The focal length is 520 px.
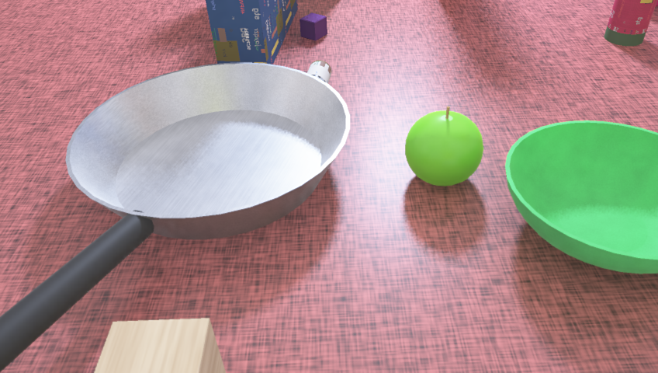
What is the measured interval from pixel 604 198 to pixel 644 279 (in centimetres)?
8.1

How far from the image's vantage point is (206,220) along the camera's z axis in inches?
14.57

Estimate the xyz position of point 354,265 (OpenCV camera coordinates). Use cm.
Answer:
(1.9, 5.7, 38.1)

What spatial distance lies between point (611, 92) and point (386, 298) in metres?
0.373

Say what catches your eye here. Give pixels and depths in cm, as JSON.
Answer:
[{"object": "bowl", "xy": [590, 191], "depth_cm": 42.6}, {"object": "cube", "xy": [313, 26], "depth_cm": 67.7}, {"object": "pan", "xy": [188, 169], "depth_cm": 47.4}]

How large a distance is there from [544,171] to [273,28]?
1.198 ft

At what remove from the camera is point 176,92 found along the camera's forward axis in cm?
53.8

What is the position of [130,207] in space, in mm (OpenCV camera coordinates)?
(-165, 18, 436)

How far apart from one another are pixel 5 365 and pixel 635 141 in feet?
1.507

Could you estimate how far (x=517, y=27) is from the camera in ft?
2.282

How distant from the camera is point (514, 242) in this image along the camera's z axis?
392 millimetres

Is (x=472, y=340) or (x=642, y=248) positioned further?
(x=642, y=248)

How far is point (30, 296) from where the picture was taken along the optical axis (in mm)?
291

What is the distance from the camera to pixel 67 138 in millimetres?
530

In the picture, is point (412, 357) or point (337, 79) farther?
point (337, 79)

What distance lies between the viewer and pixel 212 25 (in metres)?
0.587

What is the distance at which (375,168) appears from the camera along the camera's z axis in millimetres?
470

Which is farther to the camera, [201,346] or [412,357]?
[412,357]
